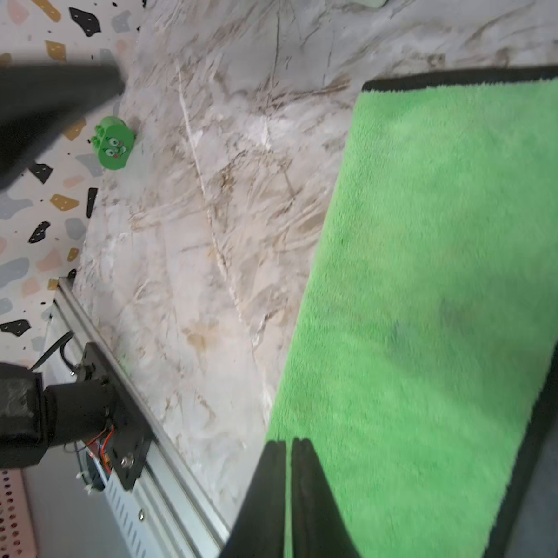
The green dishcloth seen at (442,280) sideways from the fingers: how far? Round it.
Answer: Right 8 cm
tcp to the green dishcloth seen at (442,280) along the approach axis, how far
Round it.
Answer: 9 cm
